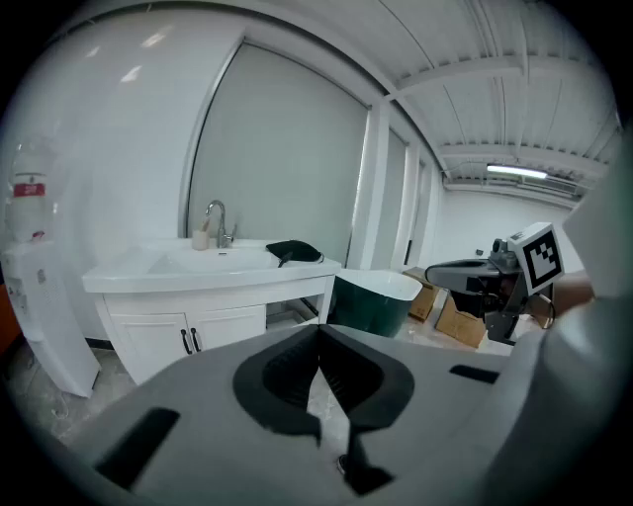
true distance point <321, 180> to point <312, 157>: 0.7 ft
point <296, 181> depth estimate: 3.8 ft
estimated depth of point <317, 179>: 4.2 ft
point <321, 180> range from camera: 4.3 ft
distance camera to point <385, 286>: 5.2 ft
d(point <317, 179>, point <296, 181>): 0.7 ft
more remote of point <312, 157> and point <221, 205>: point <312, 157>
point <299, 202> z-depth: 4.0 ft
